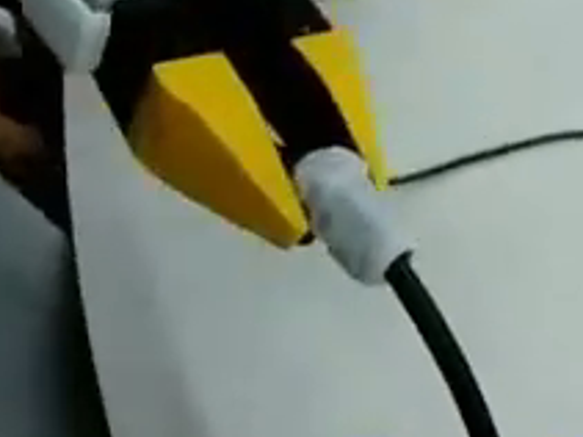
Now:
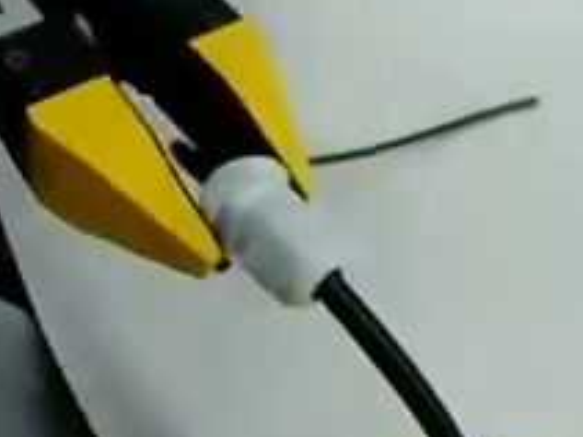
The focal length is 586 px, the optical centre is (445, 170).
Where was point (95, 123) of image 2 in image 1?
moved
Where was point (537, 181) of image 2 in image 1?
[550, 238]
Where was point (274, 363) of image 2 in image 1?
[264, 337]
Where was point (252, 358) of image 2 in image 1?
[246, 327]
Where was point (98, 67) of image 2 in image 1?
moved
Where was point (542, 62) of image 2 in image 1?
out of view
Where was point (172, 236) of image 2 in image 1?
moved
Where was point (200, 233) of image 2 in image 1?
moved
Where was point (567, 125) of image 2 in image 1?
out of view
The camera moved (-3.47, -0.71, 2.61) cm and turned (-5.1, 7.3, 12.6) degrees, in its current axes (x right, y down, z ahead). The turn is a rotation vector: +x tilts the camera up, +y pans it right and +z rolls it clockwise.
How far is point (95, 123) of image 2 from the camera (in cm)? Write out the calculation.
Same point in image 1: it moved, so can't triangulate
Estimated depth ≈ 10.4 cm
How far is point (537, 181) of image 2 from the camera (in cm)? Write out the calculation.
Same point in image 1: (550, 238)
Lens distortion: small
Corrected for the turn = (550, 238) rotated by (5.1, -7.3, -12.6) degrees = (481, 169)
Parallax in x = 481 - 537 = -56 px
Pixels from centre = 481 - 445 = 36 px
Depth = (focal length · move right - pixels from centre · move ahead) / parallax = (586 · (-3.47) - 36 · 2.61) / (-56) = (-2033.42 - 93.96) / (-56) = -2127.38 / (-56) = 38.0 cm
